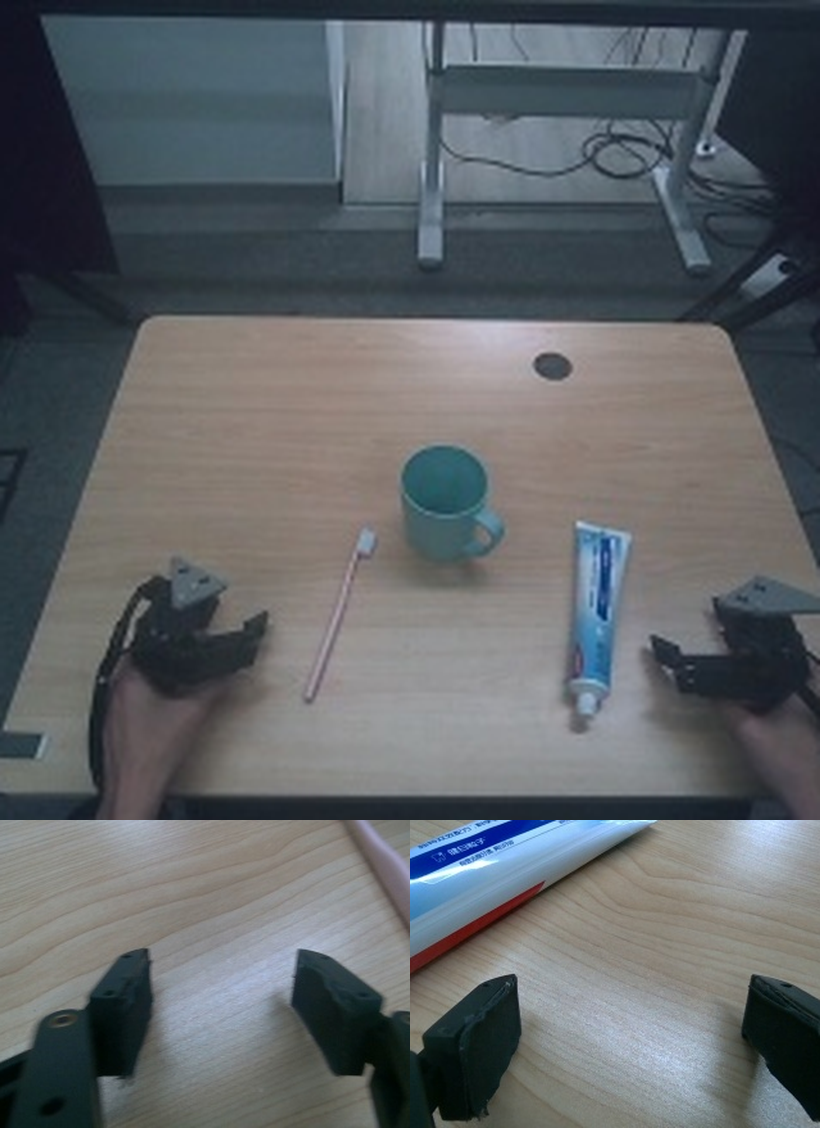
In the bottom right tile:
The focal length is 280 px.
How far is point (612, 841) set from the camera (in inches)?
5.44

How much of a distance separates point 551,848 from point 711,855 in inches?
3.33

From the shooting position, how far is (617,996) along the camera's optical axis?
0.361 ft

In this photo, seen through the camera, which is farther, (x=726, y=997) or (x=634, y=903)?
(x=634, y=903)

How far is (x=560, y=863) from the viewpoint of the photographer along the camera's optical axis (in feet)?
0.407

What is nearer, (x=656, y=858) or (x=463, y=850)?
(x=463, y=850)

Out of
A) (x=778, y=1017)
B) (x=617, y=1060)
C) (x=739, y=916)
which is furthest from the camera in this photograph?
(x=739, y=916)

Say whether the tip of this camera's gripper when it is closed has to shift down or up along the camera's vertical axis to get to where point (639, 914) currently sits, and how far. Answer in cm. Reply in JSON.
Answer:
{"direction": "up", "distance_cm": 3.4}

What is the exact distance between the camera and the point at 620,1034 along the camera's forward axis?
10.3 centimetres

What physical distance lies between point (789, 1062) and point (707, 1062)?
3.2cm

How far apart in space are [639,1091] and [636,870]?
10.4 centimetres

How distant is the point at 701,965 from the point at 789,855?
0.291 feet

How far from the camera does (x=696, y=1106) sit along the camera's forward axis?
92 mm

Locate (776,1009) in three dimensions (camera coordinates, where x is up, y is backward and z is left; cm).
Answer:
(-0.9, -7.4, -4.2)

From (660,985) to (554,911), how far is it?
0.196ft

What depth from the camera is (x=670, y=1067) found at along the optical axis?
9.8cm

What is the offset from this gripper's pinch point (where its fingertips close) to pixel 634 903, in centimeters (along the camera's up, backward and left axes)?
(4.0, -2.0, -0.4)

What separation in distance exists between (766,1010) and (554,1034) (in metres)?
0.070

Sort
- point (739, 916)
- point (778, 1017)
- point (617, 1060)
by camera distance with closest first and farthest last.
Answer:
point (778, 1017), point (617, 1060), point (739, 916)

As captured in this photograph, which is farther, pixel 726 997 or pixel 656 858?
pixel 656 858

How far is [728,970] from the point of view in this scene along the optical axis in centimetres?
11.6

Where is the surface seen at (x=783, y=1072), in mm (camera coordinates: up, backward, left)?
(-25, -73, -44)

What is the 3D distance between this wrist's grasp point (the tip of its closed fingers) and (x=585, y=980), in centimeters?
1.8

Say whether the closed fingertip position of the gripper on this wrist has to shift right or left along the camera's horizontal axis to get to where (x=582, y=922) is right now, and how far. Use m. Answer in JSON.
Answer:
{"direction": "left", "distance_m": 0.020}

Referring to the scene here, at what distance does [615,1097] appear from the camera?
0.305 feet

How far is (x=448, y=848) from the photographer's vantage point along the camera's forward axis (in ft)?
0.341

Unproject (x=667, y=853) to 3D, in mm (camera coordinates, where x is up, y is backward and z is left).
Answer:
(64, -149, -28)
